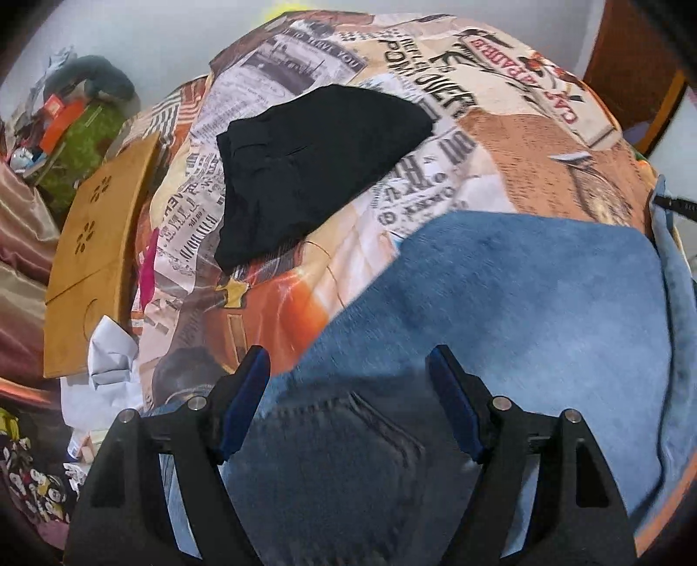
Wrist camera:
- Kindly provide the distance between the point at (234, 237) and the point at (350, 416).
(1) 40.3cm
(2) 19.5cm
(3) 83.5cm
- (2) 19.5cm
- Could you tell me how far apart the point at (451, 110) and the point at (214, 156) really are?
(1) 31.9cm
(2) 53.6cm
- (1) 31.9cm
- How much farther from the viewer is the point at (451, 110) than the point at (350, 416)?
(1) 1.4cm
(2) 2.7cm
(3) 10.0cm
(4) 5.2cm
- (3) 10.0cm
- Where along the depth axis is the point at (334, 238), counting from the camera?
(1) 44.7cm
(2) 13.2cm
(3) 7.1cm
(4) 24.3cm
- (4) 24.3cm
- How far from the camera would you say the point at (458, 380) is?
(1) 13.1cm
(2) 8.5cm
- (2) 8.5cm
